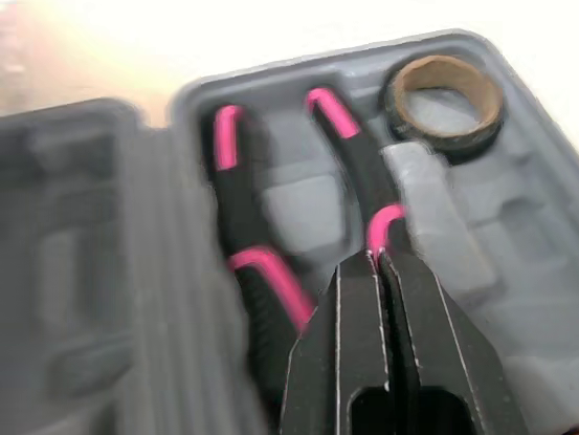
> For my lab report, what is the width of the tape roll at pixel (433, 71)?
4.0 centimeters, roughly.
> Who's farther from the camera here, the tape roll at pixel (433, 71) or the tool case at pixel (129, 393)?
The more distant is the tape roll.
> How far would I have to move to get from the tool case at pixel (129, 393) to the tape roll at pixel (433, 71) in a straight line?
Close to 13.6 centimeters.
